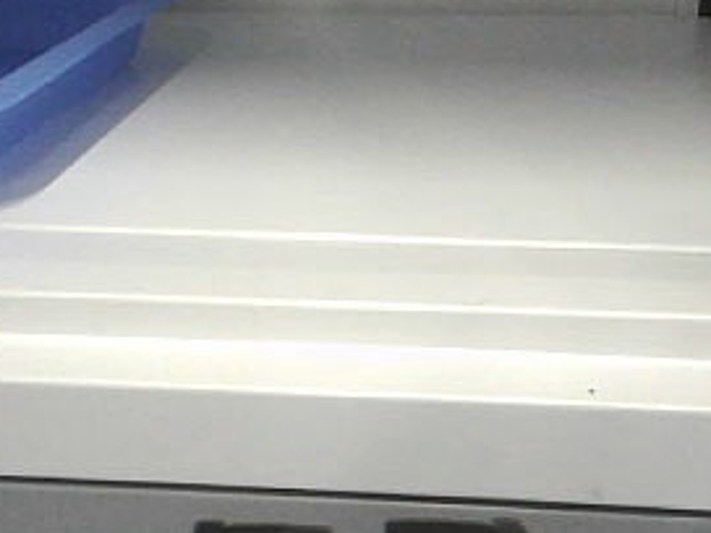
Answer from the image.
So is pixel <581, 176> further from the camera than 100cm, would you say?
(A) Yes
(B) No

B

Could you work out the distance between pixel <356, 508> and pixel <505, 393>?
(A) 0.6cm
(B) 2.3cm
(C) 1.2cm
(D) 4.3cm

D

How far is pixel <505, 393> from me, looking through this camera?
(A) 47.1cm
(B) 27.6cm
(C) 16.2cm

B

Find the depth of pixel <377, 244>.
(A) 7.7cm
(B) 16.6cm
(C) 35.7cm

C

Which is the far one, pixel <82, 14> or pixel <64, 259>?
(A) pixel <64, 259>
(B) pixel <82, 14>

B

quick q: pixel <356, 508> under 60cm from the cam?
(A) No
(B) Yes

B

